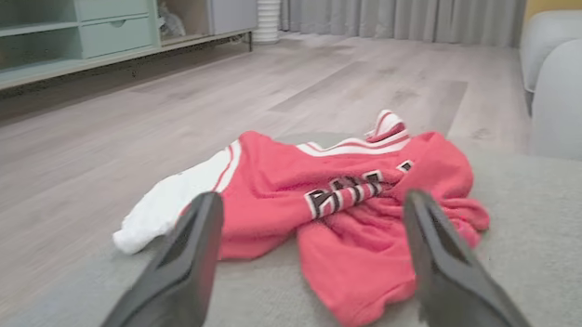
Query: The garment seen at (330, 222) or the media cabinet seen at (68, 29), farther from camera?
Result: the media cabinet
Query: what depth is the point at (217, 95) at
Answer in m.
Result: 2.10 m
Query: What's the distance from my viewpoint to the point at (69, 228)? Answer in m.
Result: 1.06 m
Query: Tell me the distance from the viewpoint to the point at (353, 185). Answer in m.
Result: 0.33 m
